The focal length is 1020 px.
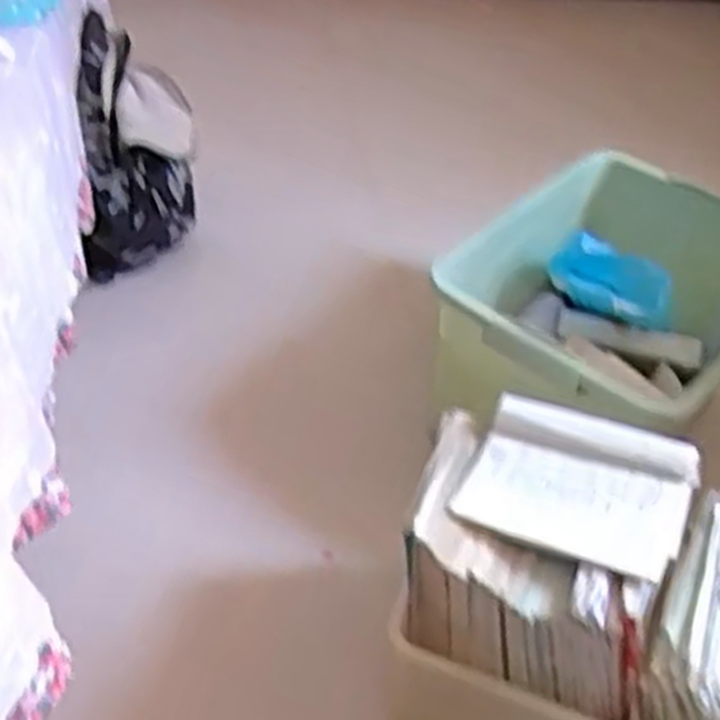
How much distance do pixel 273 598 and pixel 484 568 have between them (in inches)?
16.18

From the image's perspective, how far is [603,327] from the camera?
1489mm

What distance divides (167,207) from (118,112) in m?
0.172

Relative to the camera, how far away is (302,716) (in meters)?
1.244

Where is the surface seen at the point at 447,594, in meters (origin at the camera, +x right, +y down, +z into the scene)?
(0.084, 0.225, 1.005)

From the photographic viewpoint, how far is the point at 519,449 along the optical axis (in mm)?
1071

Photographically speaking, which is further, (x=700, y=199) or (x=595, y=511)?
(x=700, y=199)

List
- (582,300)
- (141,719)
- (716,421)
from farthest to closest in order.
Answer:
(716,421) > (582,300) > (141,719)

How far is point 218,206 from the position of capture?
1808 millimetres

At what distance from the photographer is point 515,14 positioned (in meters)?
2.673

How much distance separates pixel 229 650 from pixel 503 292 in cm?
68.7

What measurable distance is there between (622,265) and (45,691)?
97.4cm

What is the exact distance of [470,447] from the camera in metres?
1.098

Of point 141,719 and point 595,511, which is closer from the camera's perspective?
point 595,511

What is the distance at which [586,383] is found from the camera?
1195mm

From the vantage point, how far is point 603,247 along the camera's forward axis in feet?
4.852

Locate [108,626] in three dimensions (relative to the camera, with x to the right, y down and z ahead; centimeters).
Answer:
(-32.2, 33.9, 130.7)

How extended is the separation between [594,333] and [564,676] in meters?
0.620

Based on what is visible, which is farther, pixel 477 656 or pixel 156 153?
pixel 156 153

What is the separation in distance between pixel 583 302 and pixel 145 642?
2.493 ft

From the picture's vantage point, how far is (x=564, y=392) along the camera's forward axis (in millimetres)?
1211

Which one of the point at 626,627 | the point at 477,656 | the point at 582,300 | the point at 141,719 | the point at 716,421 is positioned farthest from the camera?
the point at 716,421

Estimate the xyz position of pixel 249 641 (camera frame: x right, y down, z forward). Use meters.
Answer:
(-0.140, 0.351, 1.293)
